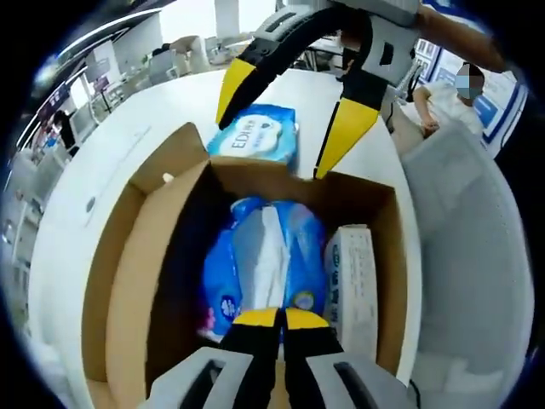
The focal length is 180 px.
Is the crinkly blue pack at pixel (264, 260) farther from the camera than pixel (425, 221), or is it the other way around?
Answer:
pixel (425, 221)
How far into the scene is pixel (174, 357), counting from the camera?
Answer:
9.0 cm
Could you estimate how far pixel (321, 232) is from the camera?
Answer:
14.9 cm
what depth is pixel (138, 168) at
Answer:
16.2 cm
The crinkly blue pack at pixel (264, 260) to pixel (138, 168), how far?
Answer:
19.3 cm
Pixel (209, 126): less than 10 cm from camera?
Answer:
no
